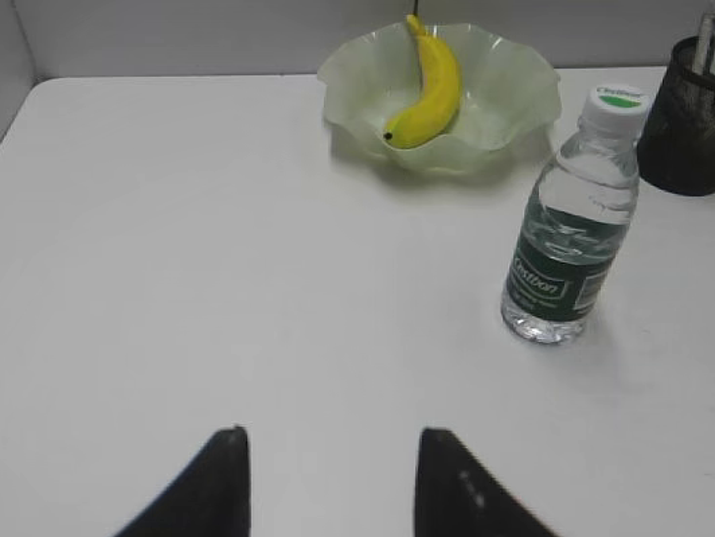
Farther one, the pen holder or the bottle at pixel [581, 205]?
A: the pen holder
B: the bottle
A
what length is the bottle at pixel [581, 205]
A: 26.1 cm
B: 10.8 cm
C: 16.8 cm
C
What distance is there between the pen holder at pixel [695, 135] and the bottle at pixel [581, 205]?
A: 23.3 cm
B: 43.0 cm
C: 79.4 cm
D: 146.7 cm
A
